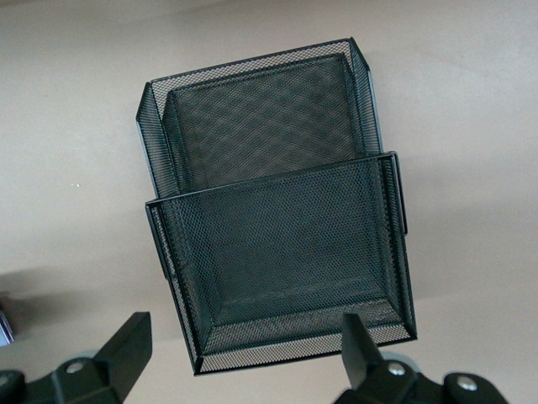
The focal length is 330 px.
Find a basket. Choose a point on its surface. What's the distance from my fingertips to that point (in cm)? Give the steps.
Where the fingertips would meet: pixel (249, 321), depth: about 16.4 cm
Basket: pixel (267, 257), depth: about 48.4 cm
Ahead = object depth - fingertip depth = 48.4 - 16.4 = 32.0 cm
Right of the fingertips: about 0.6 cm
Down from the fingertips: about 2.0 cm
Total distance = sqrt(ahead^2 + right^2 + down^2) = sqrt(32.0^2 + 0.6^2 + 2.0^2) = 32.1 cm
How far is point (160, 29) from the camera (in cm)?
43.6
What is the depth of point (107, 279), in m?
0.502
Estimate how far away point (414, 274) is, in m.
0.483
